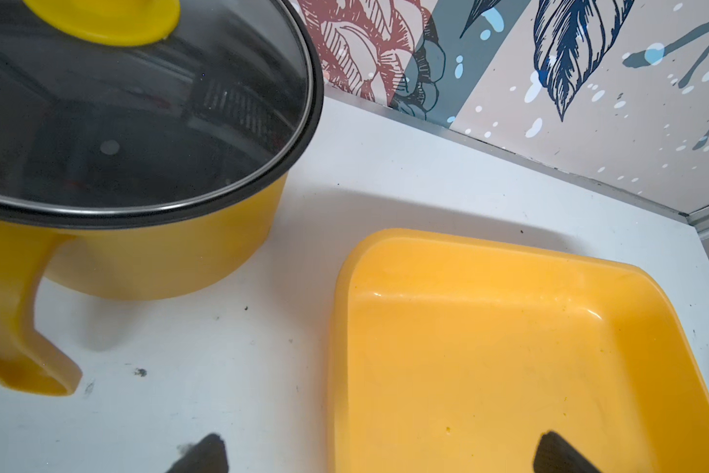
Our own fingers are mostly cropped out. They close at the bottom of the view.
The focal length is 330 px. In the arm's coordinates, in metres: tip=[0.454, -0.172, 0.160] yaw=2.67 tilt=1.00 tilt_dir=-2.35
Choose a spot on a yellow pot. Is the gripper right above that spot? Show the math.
Yellow pot: pixel (137, 217)
Going straight down, the gripper lands at: (285, 441)
Offset right in the picture ~ -0.081 m
Offset up in the picture ~ 0.065 m
Picture right, in the arm's axes = (cos(yaw), sin(yaw)) = (cos(2.67), sin(2.67)) = (-0.891, 0.454)
Picture up, in the arm's axes = (-sin(yaw), cos(yaw)) = (-0.454, -0.891)
Move = offset right * picture right + offset up * picture up = -0.081 * (-0.891, 0.454) + 0.065 * (-0.454, -0.891) = (0.043, -0.095) m
New position = tip + move = (0.454, -0.172) + (0.043, -0.095) = (0.497, -0.267) m
Length of the move = sqrt(0.043**2 + (-0.095)**2) = 0.104 m
Lined up (within 0.02 m)? 0.104 >= 0.02, so no
